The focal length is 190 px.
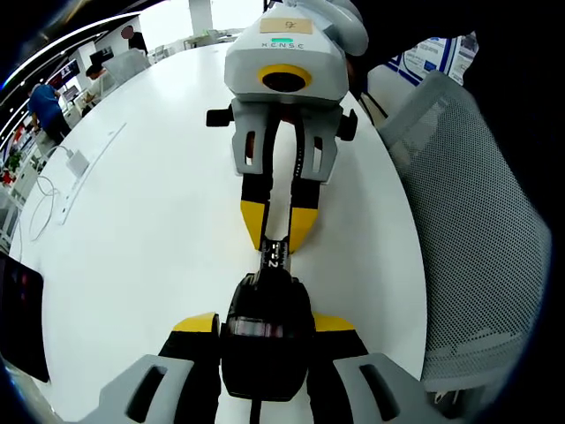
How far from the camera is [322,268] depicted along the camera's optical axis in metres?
0.17

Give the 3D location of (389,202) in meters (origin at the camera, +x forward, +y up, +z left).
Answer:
(0.211, 0.028, -0.155)

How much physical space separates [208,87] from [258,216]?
1.477 ft

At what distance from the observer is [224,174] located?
225 mm

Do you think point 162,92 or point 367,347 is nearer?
point 367,347

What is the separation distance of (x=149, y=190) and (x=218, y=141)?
0.12 m

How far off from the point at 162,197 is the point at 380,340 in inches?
11.66

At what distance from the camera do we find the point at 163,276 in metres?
0.16

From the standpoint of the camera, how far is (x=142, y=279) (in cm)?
16.0

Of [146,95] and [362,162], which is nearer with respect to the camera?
[362,162]

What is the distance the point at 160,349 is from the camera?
128 millimetres

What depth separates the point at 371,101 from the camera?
1.72 metres

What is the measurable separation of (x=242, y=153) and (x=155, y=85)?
707mm

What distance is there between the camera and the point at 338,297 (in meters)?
0.16

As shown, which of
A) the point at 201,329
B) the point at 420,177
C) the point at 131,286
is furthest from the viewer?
the point at 420,177

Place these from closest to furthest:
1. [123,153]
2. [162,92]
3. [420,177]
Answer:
1. [420,177]
2. [123,153]
3. [162,92]

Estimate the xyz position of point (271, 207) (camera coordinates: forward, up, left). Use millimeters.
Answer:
(203, 18, 1)

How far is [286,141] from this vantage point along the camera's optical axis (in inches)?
10.10

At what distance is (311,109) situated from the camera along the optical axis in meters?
0.12

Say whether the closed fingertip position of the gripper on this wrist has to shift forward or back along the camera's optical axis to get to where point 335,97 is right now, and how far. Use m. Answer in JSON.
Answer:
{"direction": "back", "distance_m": 0.022}

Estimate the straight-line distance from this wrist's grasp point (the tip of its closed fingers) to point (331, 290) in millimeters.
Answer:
70

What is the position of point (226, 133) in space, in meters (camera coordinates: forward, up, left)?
(0.266, 0.141, 0.072)

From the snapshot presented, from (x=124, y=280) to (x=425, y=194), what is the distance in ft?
1.37

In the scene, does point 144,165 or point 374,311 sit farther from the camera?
point 144,165

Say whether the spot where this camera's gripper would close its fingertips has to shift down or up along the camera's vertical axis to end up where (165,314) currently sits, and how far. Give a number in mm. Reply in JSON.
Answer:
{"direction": "down", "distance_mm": 30}

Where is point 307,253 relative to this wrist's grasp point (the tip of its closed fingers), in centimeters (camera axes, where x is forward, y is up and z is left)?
(6.4, 2.9, -3.1)

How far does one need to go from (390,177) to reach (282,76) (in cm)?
23.0
